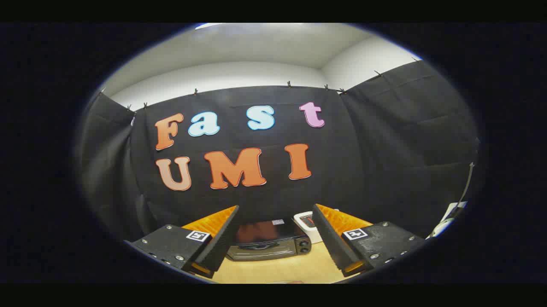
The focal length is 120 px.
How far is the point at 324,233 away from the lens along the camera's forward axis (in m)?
0.087

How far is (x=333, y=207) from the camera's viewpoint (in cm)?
70.6

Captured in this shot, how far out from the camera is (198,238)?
0.061 m

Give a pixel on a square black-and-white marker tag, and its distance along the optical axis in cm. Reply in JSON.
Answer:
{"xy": [197, 235], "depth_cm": 6.4}

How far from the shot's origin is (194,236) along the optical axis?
0.062m
